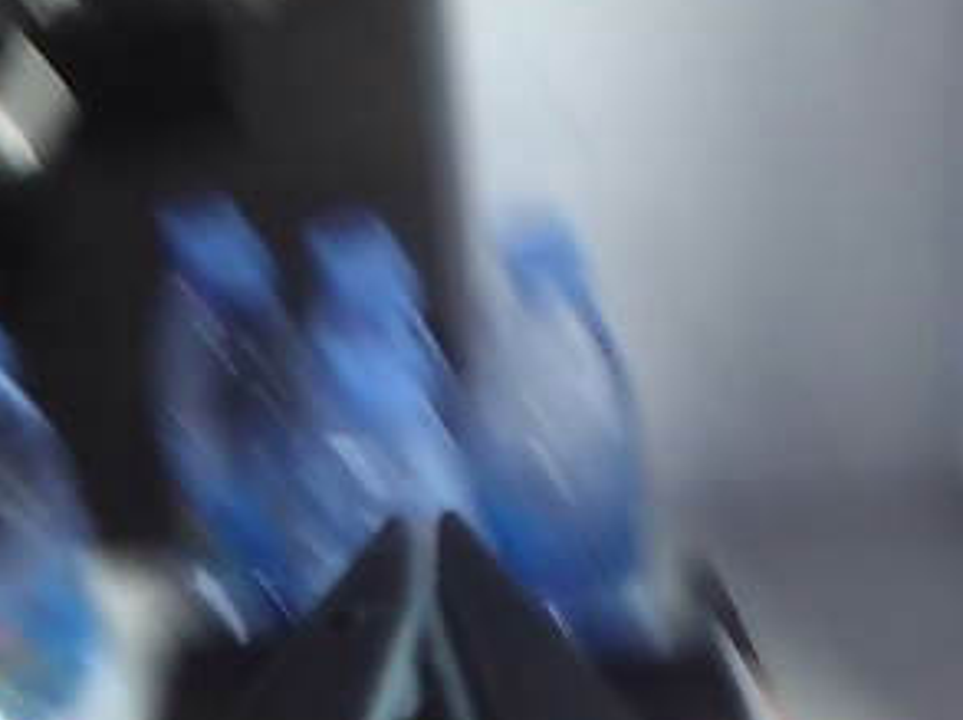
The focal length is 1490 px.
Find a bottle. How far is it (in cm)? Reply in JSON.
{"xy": [557, 419], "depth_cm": 57.7}
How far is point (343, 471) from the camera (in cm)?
53.1
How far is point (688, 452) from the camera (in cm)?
68.9
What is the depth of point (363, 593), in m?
0.088
